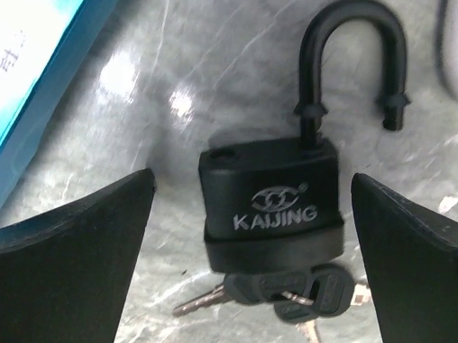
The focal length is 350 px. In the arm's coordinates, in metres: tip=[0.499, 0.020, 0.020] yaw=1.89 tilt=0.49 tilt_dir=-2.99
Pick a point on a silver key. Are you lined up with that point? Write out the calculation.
Silver key: pixel (215, 296)
Spot straight below the gripper: (251, 179)
Gap right in the image: about -0.019 m
Gap up in the image: about -0.075 m
Image right, in the arm's axes = (cos(yaw), sin(yaw)) = (cos(1.89), sin(1.89)) = (-0.314, 0.949)
Image up, in the arm's axes = (-sin(yaw), cos(yaw)) = (-0.949, -0.314)
Move = gap right * image right + gap up * image up = -0.019 * (-0.314, 0.949) + (-0.075) * (-0.949, -0.314) = (0.077, 0.006) m
Target = tip + move = (0.499, 0.020) + (0.077, 0.006) = (0.576, 0.026) m
Distance to move = sqrt(0.077^2 + 0.006^2) = 0.077 m
Lined up (within 0.02 m)? 0.077 >= 0.02, so no
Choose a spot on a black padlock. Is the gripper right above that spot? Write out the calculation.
Black padlock: pixel (270, 191)
Spot straight below the gripper: (251, 179)
Gap right in the image: about 0.005 m
Gap up in the image: about 0.006 m, ignoring height (the point only appears below the landing spot because of the viewpoint)
Image right, in the arm's axes = (cos(yaw), sin(yaw)) = (cos(1.89), sin(1.89)) = (-0.314, 0.949)
Image up, in the arm's axes = (-sin(yaw), cos(yaw)) = (-0.949, -0.314)
Move = gap right * image right + gap up * image up = 0.005 * (-0.314, 0.949) + 0.006 * (-0.949, -0.314) = (-0.007, 0.003) m
Target = tip + move = (0.499, 0.020) + (-0.007, 0.003) = (0.492, 0.023) m
Distance to move = sqrt((-0.007)^2 + 0.003^2) = 0.008 m
Lined up (within 0.02 m)? 0.008 < 0.02, so yes
